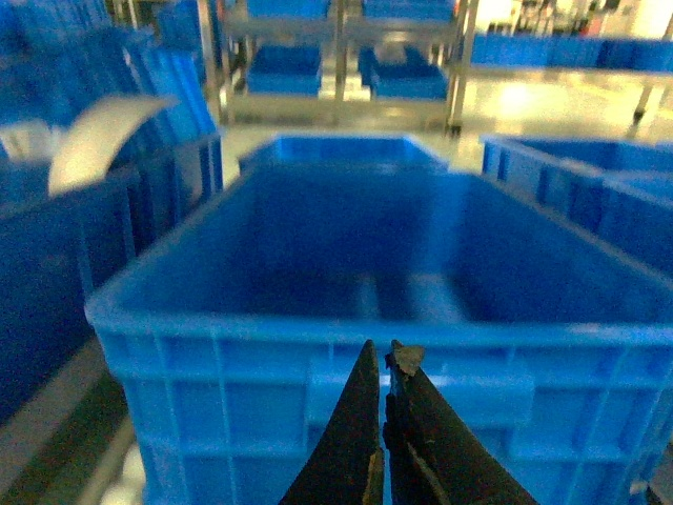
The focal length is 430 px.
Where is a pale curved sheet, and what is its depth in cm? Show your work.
Location: (101, 137)
Edge pixels: (47, 189), (144, 95)
Apparent span = sqrt((144 - 47)^2 + (189 - 95)^2) = 135 px
True span ≈ 17.0 cm
Distance from the camera = focal length * true span / apparent span = 430 * 17.0 / 135 = 54.1 cm
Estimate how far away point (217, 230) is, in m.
0.387
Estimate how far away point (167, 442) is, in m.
0.218
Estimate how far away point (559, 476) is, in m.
0.237
